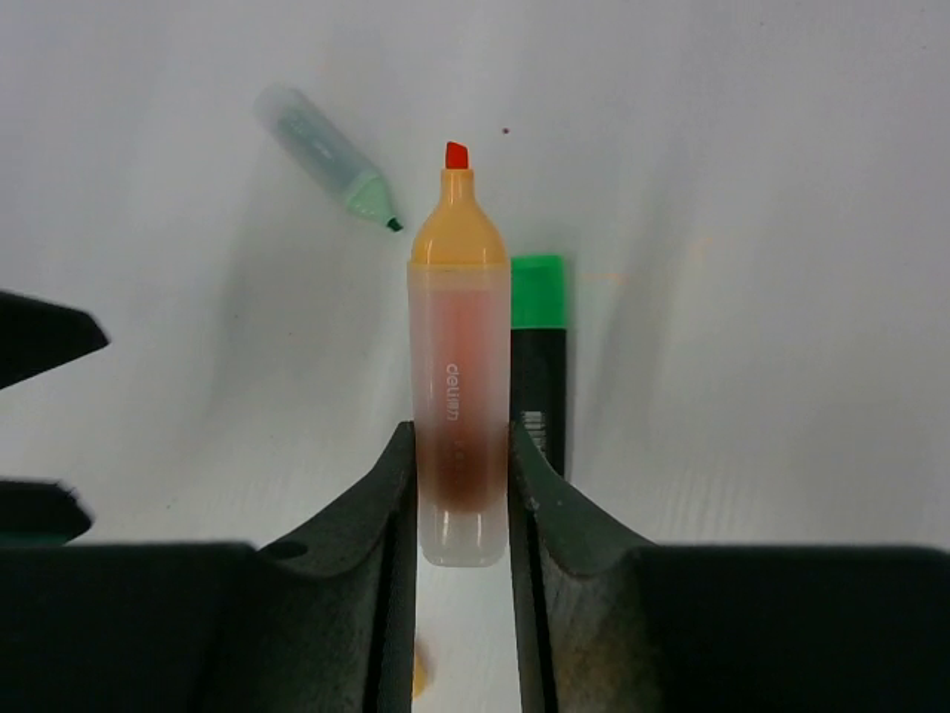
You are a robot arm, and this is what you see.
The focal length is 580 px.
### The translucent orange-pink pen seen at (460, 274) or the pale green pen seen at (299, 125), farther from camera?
The pale green pen, it's more distant.

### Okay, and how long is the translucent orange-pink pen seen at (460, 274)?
It comes to about 10.0 centimeters.

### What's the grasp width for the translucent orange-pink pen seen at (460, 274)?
Around 2.2 centimeters, I'd say.

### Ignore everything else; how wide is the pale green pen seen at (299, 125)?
I'd say 2.5 centimeters.

